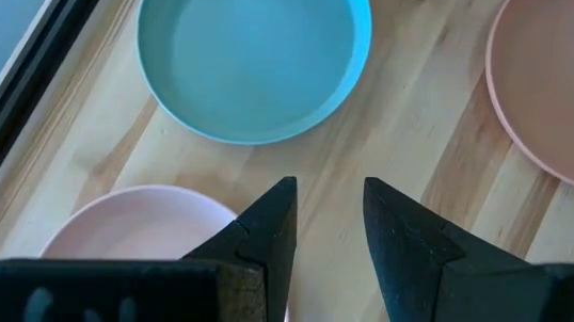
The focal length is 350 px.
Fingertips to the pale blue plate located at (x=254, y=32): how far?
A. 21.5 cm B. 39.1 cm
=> A.
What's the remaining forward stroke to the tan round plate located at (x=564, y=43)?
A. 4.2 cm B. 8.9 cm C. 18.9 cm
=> C.
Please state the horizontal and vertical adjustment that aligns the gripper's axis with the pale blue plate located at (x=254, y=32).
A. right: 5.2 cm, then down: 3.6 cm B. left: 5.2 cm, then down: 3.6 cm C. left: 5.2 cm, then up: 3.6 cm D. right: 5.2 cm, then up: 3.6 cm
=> C.
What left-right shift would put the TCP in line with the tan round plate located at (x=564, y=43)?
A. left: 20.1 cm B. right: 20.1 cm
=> B.
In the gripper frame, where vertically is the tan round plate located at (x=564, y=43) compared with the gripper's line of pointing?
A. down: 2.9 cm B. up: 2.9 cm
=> B.
